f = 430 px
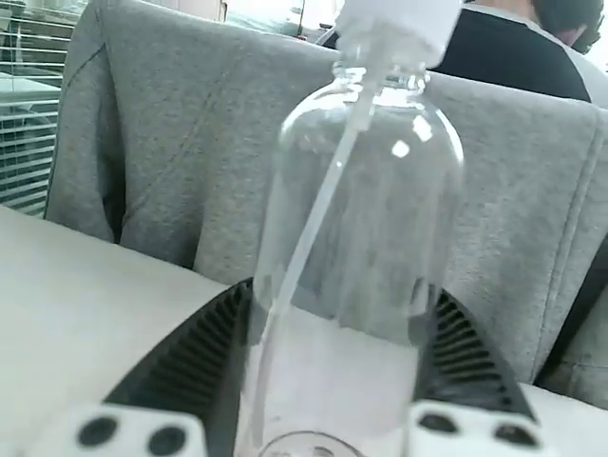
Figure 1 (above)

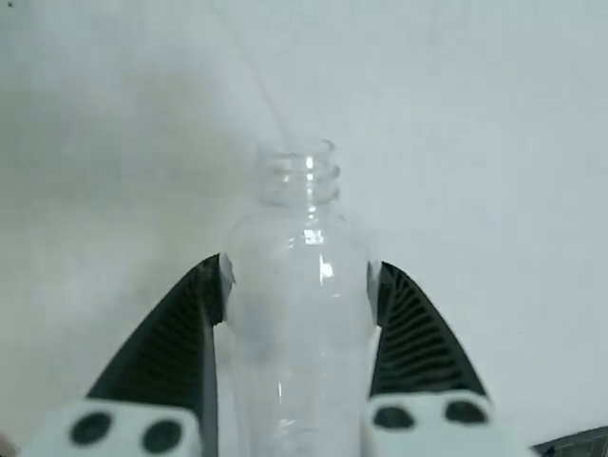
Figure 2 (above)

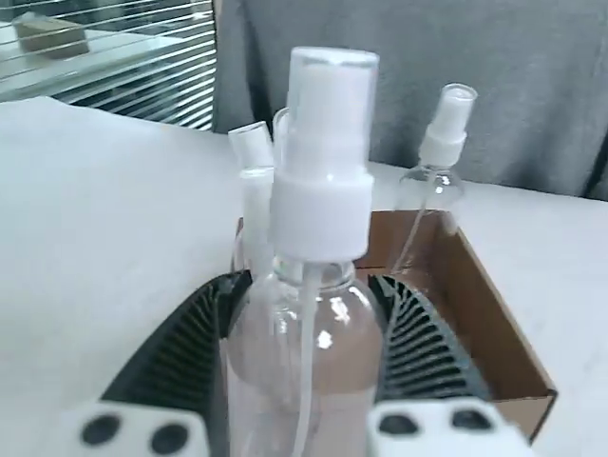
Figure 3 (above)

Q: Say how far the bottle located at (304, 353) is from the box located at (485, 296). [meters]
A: 0.193 m
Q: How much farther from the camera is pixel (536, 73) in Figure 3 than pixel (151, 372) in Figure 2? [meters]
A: 0.302 m
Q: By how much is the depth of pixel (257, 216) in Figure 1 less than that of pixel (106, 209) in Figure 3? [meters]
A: 0.129 m
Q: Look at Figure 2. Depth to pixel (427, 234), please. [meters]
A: 0.180 m
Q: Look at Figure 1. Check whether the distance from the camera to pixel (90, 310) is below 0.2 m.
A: no
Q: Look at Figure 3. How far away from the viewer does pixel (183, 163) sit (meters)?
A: 0.544 m
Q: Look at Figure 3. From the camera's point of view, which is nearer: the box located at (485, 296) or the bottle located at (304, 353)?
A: the bottle
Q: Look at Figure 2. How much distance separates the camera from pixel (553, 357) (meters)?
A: 0.217 m
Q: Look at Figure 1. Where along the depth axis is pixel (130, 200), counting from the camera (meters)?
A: 0.369 m
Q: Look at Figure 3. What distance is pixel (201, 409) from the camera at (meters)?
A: 0.085 m
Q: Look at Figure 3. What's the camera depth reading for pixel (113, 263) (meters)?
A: 0.366 m
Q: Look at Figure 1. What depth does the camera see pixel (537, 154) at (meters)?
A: 0.243 m
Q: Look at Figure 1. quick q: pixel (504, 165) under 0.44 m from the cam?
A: yes
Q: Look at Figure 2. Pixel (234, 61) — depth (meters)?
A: 0.143 m
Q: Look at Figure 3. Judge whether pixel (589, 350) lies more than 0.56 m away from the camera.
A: no
